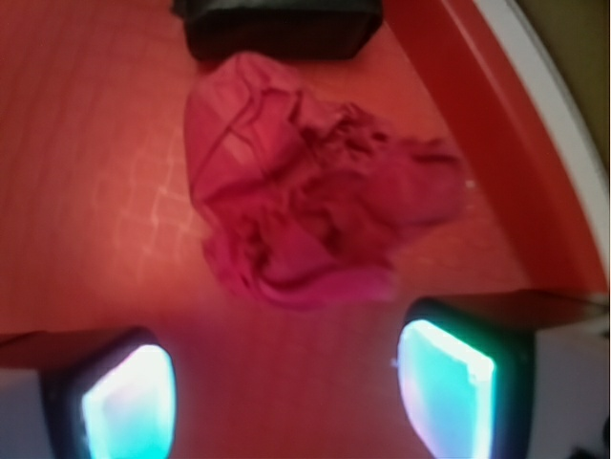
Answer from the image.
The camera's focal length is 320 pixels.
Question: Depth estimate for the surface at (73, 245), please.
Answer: 8.9 cm

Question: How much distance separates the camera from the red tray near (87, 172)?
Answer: 9.0 cm

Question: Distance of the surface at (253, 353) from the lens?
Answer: 9.2 cm

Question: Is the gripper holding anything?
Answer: No, nothing is between its fingers.

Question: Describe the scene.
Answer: A crumpled pinkish-red cloth lies on a red, faintly textured surface with a raised edge on the right. A dark, blocky object sits behind it at the top. Two gripper fingers with glowing bluish-green tips reach in from the bottom corners.

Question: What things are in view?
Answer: Crumpled cloth, dark blocky object, red surface with a raised edge, gripper fingers

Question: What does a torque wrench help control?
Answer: How tightly a bolt or nut is turned

